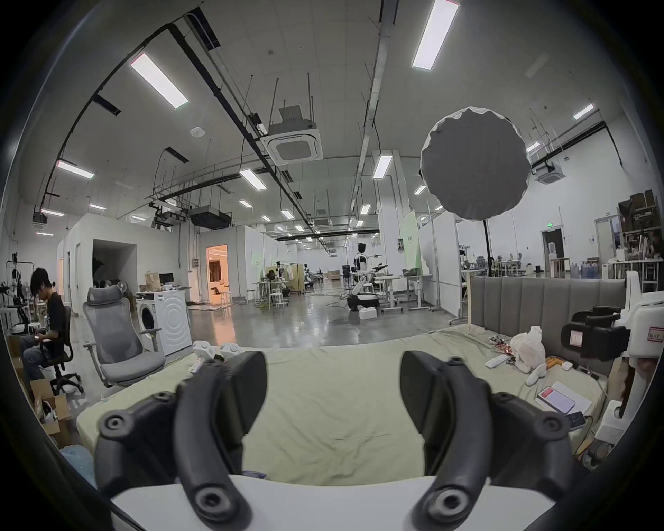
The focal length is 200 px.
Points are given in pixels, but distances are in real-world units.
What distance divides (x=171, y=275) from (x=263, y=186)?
5.192 m

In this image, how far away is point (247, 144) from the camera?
5003 millimetres

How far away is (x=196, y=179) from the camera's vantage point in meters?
6.055

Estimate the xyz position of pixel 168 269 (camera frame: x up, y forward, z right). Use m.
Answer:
(-0.128, 6.003, -6.494)

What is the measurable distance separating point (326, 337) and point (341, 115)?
5.529 m

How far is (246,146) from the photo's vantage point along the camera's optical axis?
505.6cm

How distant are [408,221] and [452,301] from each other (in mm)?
2268

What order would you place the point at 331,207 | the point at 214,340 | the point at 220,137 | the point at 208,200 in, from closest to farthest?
the point at 214,340 → the point at 220,137 → the point at 208,200 → the point at 331,207

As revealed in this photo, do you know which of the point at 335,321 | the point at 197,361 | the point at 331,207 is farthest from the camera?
the point at 331,207

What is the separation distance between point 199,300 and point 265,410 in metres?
8.244

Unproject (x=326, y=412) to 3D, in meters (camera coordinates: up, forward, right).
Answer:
(-0.506, 0.556, -0.019)

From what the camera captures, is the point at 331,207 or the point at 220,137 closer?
the point at 220,137

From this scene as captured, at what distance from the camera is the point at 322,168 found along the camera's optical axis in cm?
717.5

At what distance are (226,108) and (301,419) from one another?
12.473 feet

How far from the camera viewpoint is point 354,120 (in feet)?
15.140

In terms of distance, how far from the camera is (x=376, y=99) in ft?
9.369

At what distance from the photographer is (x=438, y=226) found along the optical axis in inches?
127.79

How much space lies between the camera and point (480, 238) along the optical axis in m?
8.493

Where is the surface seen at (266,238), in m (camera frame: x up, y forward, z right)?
(1.178, 8.121, -2.872)

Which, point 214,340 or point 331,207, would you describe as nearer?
point 214,340

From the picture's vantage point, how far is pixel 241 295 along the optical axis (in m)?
7.016

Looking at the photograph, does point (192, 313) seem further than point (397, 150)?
No

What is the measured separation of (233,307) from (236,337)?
11.030 ft
